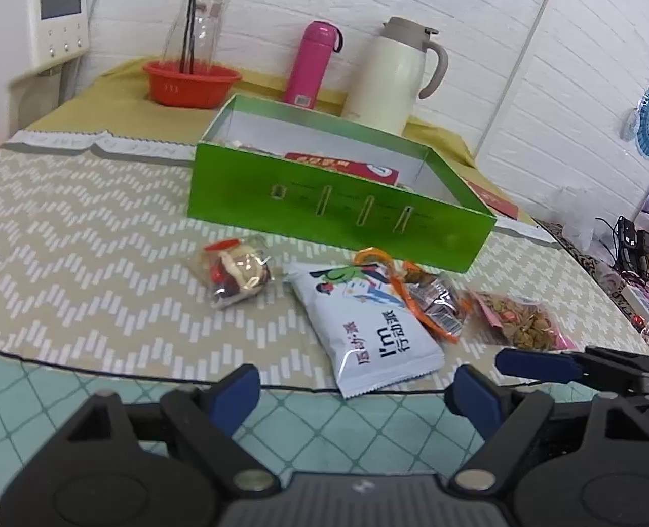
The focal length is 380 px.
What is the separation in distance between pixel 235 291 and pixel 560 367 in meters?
0.21

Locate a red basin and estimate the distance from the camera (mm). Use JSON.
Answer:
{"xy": [191, 81], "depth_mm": 523}

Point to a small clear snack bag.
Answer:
[236,273]

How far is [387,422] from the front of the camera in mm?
199

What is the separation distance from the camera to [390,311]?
0.24 metres

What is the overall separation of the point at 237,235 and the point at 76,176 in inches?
7.34

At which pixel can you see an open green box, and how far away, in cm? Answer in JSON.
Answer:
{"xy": [334, 205], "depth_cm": 31.1}

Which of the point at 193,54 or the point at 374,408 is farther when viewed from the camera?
the point at 193,54

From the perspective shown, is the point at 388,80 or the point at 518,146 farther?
the point at 518,146

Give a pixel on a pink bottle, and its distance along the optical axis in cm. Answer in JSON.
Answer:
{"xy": [311, 64], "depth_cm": 63.8}

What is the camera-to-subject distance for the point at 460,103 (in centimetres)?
79.5

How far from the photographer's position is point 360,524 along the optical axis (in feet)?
0.15

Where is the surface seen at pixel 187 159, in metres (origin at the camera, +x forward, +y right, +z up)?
(0.401, -0.158, 0.118)

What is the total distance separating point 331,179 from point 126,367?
20.4 centimetres

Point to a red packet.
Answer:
(341, 165)

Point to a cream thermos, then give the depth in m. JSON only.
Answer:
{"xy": [395, 78], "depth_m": 0.637}

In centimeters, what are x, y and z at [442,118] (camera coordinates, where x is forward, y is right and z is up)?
(81.5, 26.9, 34.7)

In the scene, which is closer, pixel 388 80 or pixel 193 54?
pixel 193 54

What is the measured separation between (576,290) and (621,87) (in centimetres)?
85.9

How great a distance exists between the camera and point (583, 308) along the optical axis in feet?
1.32

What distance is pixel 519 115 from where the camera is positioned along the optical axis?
823mm

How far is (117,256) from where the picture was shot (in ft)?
0.80

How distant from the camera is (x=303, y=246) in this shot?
1.059 feet
